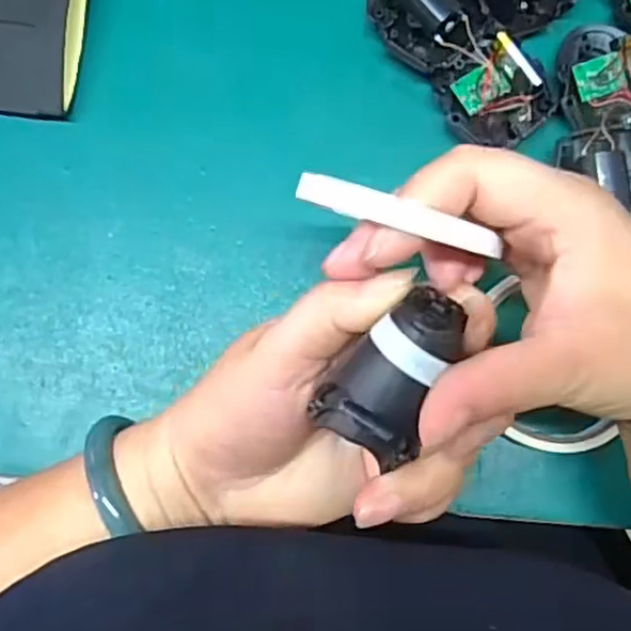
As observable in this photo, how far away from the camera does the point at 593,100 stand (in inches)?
13.77

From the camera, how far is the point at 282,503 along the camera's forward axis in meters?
0.269

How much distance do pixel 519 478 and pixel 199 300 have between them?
176 millimetres

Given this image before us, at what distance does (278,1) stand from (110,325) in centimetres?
18.5

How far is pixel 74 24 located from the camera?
1.146 ft

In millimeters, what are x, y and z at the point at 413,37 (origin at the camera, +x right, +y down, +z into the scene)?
(49, -138, 349)

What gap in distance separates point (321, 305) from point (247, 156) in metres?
0.152

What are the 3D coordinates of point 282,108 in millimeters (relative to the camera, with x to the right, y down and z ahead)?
(-16, -105, 365)

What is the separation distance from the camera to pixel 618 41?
347 mm

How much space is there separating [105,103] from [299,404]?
0.675ft

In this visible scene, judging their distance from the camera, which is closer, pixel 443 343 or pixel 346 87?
pixel 443 343

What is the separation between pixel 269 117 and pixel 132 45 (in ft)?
0.249

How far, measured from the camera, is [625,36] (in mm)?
345

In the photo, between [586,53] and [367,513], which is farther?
[586,53]

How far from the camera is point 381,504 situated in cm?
22.0

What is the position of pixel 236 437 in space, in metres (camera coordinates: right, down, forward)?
(-0.027, 0.042, 0.249)

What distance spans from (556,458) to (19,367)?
0.256 m

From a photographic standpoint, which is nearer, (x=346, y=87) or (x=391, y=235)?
(x=391, y=235)

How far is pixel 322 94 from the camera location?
36.4cm

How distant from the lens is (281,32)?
0.368 metres

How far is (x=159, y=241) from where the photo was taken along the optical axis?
1.157 ft
